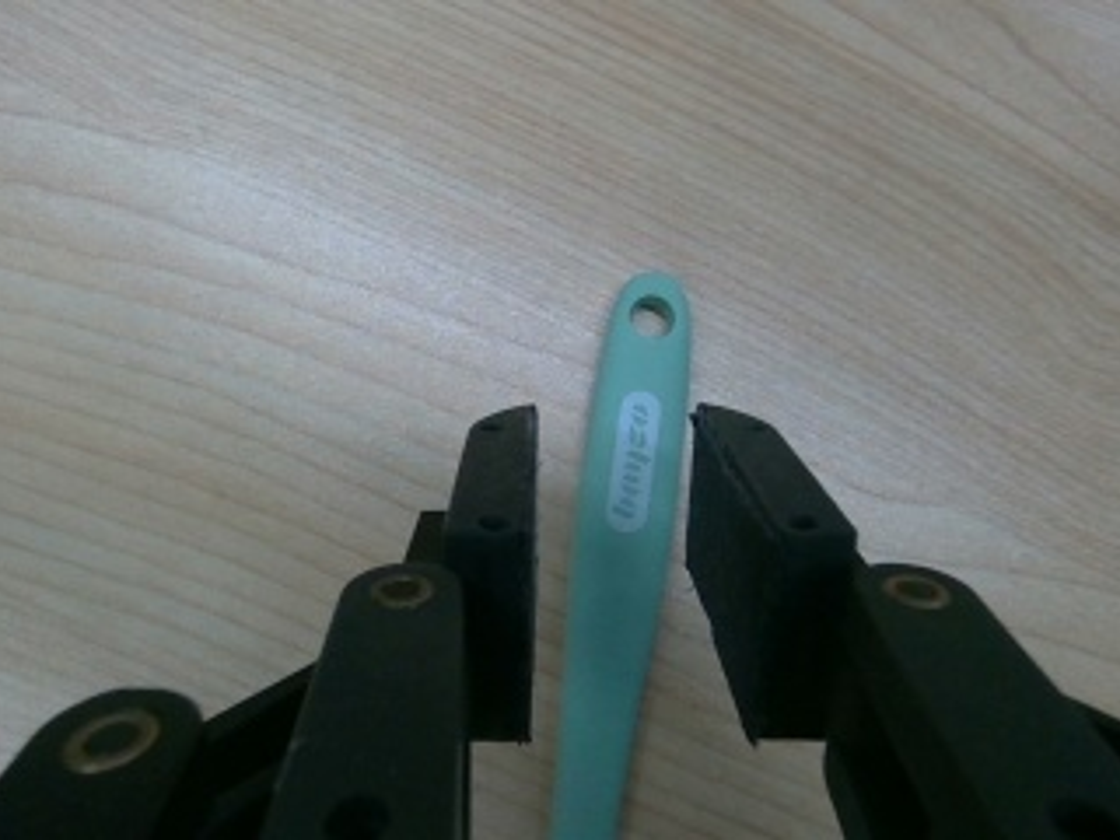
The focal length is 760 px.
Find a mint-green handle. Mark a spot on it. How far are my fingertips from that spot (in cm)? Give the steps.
Where the fingertips would meet: at (611, 463), depth ~ 11.2 cm
Mint-green handle: at (638, 418), depth ~ 13.7 cm
Forward = object depth - fingertip depth = 13.7 - 11.2 = 2.5 cm
Right of the fingertips ~ 0.7 cm
Down from the fingertips ~ -0.7 cm
Straight-line distance = sqrt(forward**2 + right**2 + down**2) = sqrt(2.5**2 + 0.7**2 + (-0.7)**2) = 2.7 cm
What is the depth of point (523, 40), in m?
0.15
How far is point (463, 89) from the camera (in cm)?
14.8
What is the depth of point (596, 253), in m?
0.14
